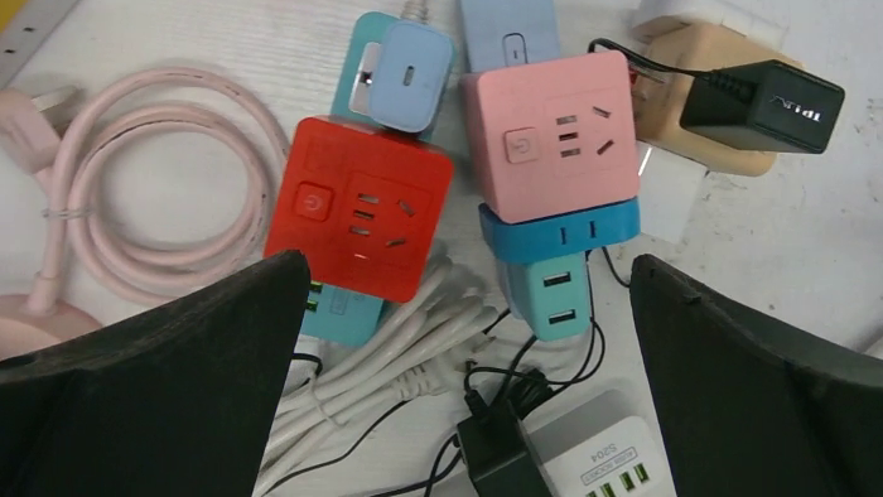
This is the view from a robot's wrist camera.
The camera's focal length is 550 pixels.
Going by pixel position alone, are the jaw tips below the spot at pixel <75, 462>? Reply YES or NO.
NO
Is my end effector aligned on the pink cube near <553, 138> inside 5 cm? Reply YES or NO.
YES
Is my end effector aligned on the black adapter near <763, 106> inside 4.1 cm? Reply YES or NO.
NO
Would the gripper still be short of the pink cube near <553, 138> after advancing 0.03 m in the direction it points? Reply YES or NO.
YES
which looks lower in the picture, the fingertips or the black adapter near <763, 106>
The fingertips
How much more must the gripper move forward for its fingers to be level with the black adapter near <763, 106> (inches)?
Approx. 2.6 in
